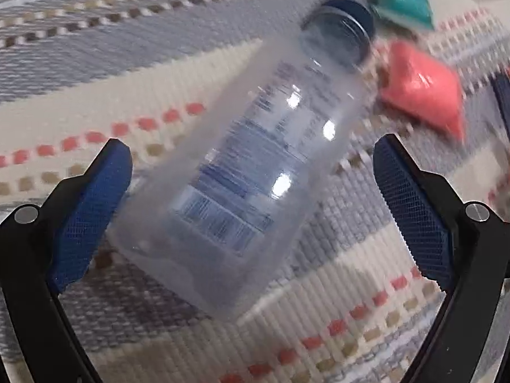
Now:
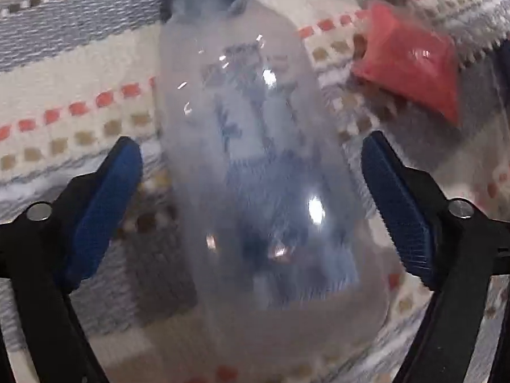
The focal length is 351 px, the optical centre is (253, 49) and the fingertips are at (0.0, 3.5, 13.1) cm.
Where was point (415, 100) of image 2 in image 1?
[428, 121]
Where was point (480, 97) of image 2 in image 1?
[478, 121]
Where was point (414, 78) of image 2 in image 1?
[428, 101]
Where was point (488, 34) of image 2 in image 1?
[484, 68]
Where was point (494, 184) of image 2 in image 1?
[492, 195]
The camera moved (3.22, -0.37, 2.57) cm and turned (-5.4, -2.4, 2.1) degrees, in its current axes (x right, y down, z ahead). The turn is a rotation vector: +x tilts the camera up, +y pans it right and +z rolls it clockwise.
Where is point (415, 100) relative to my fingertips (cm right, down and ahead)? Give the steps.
In image 1: (428, 121)
Lens distortion: too large to triangulate
Estimated depth ≈ 15.3 cm
Right of the camera ≈ 7.7 cm
Down from the camera ≈ 2.4 cm
From the fingertips = (right, down, depth) - fingertips = (7.7, 2.4, 15.3) - (0.0, 3.5, 13.1) = (7.7, -1.1, 2.2) cm
Would closing now pinch that exact spot? no
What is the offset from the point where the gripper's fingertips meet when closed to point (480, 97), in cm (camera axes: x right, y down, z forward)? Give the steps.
In image 1: (478, 121)
Lens distortion: too large to triangulate
Estimated depth ≈ 17.4 cm
Right of the camera ≈ 13.3 cm
Down from the camera ≈ 2.9 cm
From the fingertips = (right, down, depth) - fingertips = (13.3, 2.9, 17.4) - (0.0, 3.5, 13.1) = (13.3, -0.6, 4.3) cm
Would closing now pinch that exact spot? no
